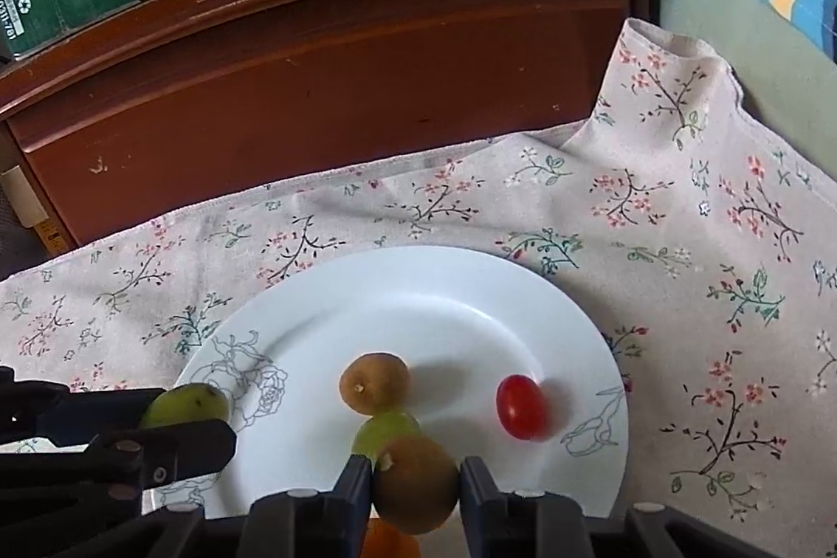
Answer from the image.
1. Suppose two grippers wait at opposite side edges of the image. Which one, left or right, has the longer reach to the green fruit at (193, 401)?
right
2. If a divider were set up midway between the green fruit at (193, 401) and the brown kiwi-like fruit at (373, 384), which compartment would the brown kiwi-like fruit at (373, 384) end up in, from the camera's view: left or right?
right
3. If the camera photo were rotated 360 degrees, which side of the brown kiwi-like fruit at (373, 384) would the cherry tomato at (521, 404) appear on: right or left?
right
